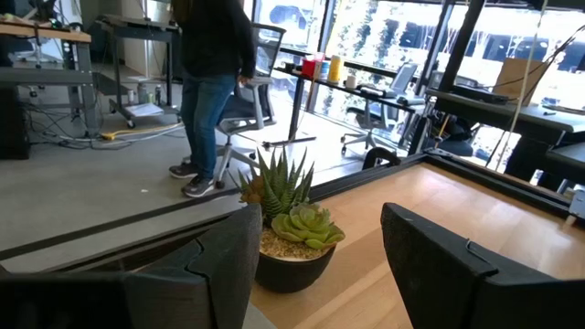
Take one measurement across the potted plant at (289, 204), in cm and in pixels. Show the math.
Actual size ~ 14.4 cm
Opposite edges: (281, 156), (305, 287)
Size in pixels = sqrt((305 - 281)**2 + (287 - 156)**2) = 133 px
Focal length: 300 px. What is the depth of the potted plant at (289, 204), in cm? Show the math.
Depth = focal length * actual size / size in pixels = 300 * 14.4 / 133 = 32.5 cm
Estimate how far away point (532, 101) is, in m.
1.094
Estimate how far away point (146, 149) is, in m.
2.615
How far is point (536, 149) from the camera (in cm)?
85.6
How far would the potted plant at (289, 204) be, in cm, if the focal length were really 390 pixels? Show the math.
Depth = focal length * actual size / size in pixels = 390 * 14.4 / 133 = 42.2 cm
